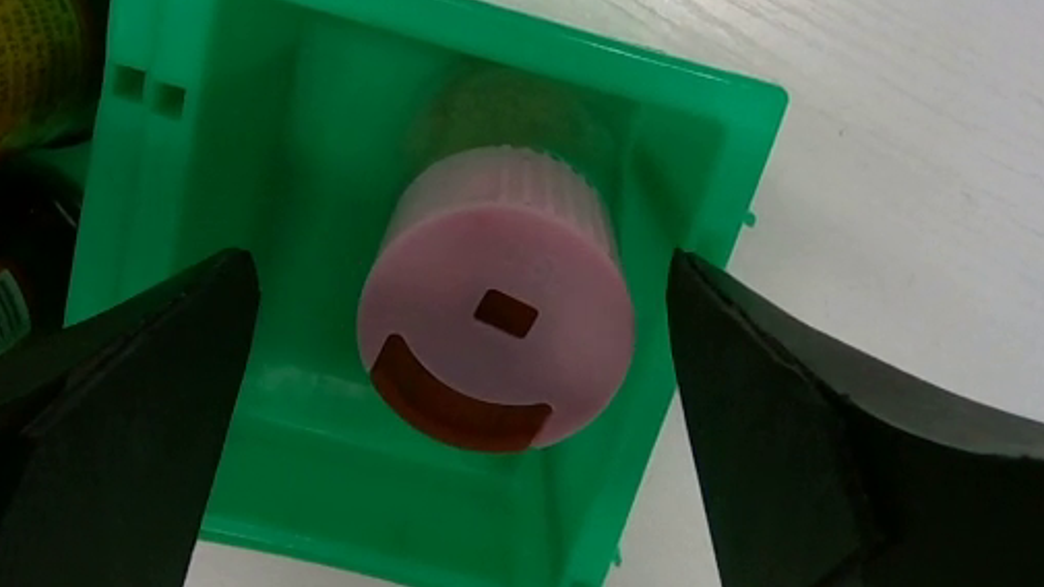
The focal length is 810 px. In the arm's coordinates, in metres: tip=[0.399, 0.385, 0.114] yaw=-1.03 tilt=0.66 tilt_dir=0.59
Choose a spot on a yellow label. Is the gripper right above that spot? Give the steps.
Yellow label: pixel (9, 11)
Spot straight below the gripper: (460, 267)
Error right in the image ≈ -0.088 m
Error up in the image ≈ 0.045 m
Image right, in the arm's axes = (cos(yaw), sin(yaw)) = (cos(-1.03), sin(-1.03)) = (0.515, -0.857)
Image up, in the arm's axes = (-sin(yaw), cos(yaw)) = (0.857, 0.515)
Move = error right × image right + error up × image up = -0.088 × (0.515, -0.857) + 0.045 × (0.857, 0.515) = (-0.007, 0.099) m
New position = tip + move = (0.399, 0.385) + (-0.007, 0.099) = (0.392, 0.484) m
Distance to move = √((-0.007)² + 0.099²) = 0.099 m
Lined up (within 0.02 m)? 0.099 ≥ 0.02, so no
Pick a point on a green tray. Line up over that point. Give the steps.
Green tray: pixel (271, 67)
Spot straight below the gripper: (460, 267)
Error right in the image ≈ -0.051 m
Error up in the image ≈ 0.030 m
Image right, in the arm's axes = (cos(yaw), sin(yaw)) = (cos(-1.03), sin(-1.03)) = (0.515, -0.857)
Image up, in the arm's axes = (-sin(yaw), cos(yaw)) = (0.857, 0.515)
Move = error right × image right + error up × image up = -0.051 × (0.515, -0.857) + 0.030 × (0.857, 0.515) = (-0.001, 0.059) m
New position = tip + move = (0.399, 0.385) + (-0.001, 0.059) = (0.398, 0.444) m
Distance to move = √((-0.001)² + 0.059²) = 0.059 m
Already lined up (within 0.02 m)? 0.059 ≥ 0.02, so no
